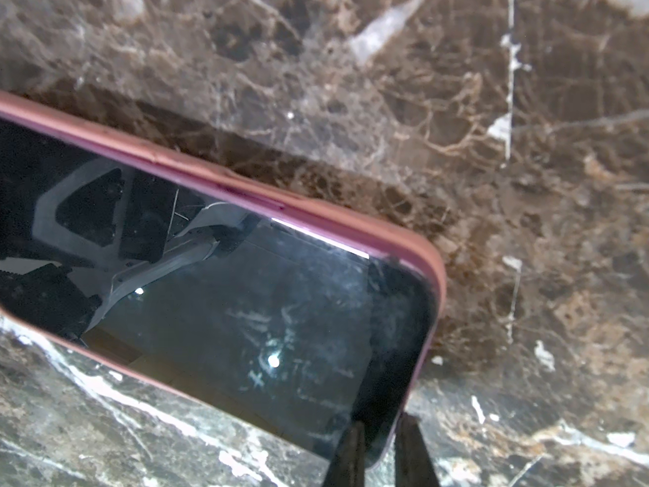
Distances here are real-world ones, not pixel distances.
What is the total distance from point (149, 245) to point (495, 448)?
12.0 centimetres

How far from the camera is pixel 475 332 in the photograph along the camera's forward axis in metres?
0.089

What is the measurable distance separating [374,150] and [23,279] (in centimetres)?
11.9

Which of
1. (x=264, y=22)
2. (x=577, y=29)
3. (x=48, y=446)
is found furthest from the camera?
(x=48, y=446)

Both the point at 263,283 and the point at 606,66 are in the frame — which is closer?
the point at 606,66

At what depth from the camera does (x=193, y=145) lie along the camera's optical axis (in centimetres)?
9.9

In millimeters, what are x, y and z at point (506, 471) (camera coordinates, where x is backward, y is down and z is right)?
(-102, 72, 61)

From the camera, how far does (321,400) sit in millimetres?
97

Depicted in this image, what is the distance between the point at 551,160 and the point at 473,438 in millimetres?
85

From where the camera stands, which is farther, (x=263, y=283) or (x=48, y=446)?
(x=48, y=446)

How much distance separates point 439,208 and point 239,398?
0.083 metres

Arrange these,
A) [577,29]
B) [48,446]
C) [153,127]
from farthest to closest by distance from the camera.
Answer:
[48,446] > [153,127] > [577,29]

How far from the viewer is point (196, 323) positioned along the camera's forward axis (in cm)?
10.5

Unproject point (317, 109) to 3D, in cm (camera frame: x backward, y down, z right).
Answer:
(-8.4, -3.1, -0.1)

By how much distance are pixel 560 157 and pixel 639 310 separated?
4.3 centimetres

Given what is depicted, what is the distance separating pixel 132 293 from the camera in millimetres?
110

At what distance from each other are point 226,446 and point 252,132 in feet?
0.386

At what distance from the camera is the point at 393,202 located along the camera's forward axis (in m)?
0.085

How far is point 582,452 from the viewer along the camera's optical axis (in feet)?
0.295

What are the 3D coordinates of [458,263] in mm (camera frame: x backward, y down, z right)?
(-84, 5, 36)

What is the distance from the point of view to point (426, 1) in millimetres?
68

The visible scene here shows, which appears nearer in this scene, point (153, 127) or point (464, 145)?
point (464, 145)

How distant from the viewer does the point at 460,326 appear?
0.295 ft
